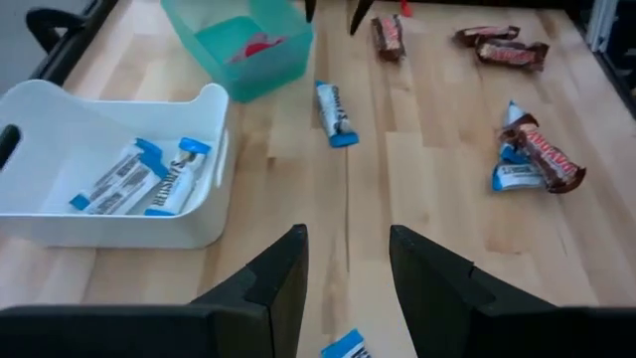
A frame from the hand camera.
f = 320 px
distance from camera to the dark brown candy bar seen at 385,24?
About 45.8 centimetres.
Grasp planning: width of the brown PayDay bar seen at 504,53?
About 3.1 centimetres.
How far is the brown PayDay bar seen at 504,53 to the dark brown candy bar seen at 385,24?
About 16.7 centimetres.
